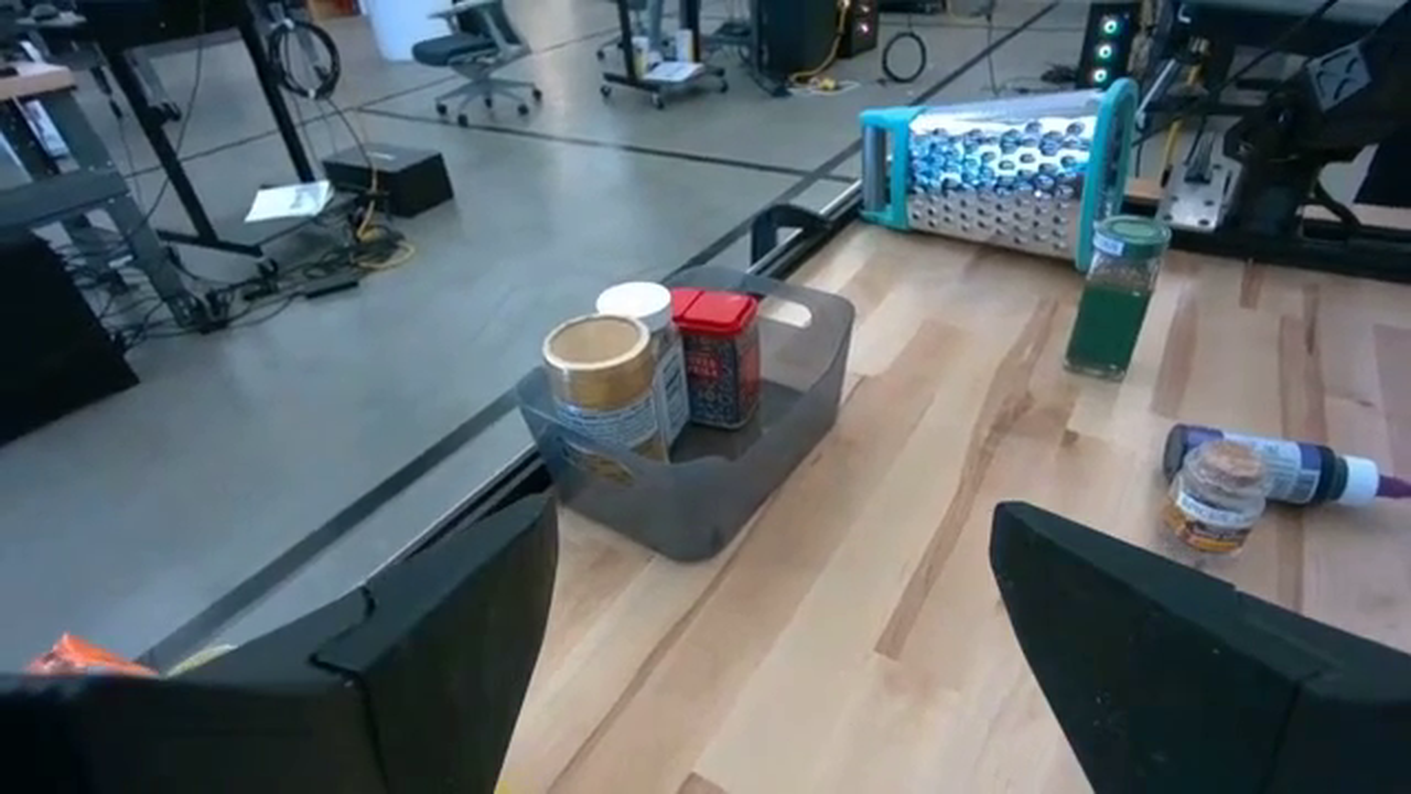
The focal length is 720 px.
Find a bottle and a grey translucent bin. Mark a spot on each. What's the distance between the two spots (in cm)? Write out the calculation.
Bottle: pixel (1315, 475), depth: about 33.5 cm
Grey translucent bin: pixel (684, 508), depth: about 34.7 cm
Offset across the image: about 30.0 cm
Depth offset = 34.7 - 33.5 = 1.2 cm
Distance = sqrt(offset across the image^2 + depth offset^2) = sqrt(30.0^2 + 1.2^2) = 30.0 cm
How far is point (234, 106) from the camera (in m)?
3.520
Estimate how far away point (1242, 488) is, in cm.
31.3
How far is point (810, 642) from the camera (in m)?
0.323
